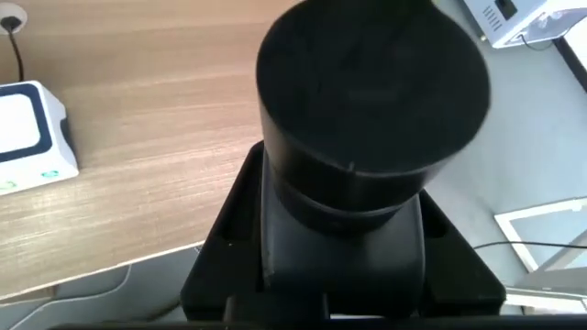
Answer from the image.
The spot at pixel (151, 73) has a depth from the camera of 48.6 cm.
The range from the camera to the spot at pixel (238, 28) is 56.5 cm.
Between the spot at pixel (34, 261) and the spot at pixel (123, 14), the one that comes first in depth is the spot at pixel (34, 261).
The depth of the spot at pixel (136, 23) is 50.8 cm.
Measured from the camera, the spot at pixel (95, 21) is 48.8 cm away.
